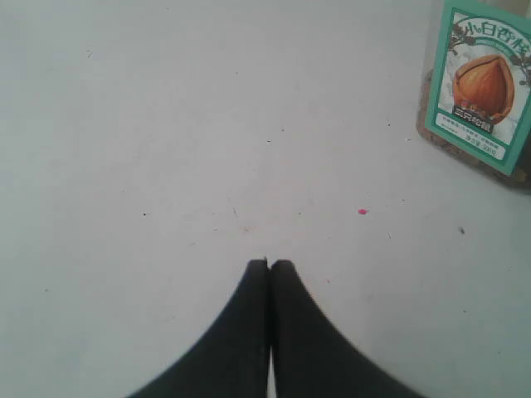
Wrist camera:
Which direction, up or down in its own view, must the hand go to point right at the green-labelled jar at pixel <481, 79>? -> Up.
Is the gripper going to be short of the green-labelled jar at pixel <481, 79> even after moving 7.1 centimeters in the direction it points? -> Yep.
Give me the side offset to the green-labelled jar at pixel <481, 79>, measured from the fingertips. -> Right: 11 centimeters.
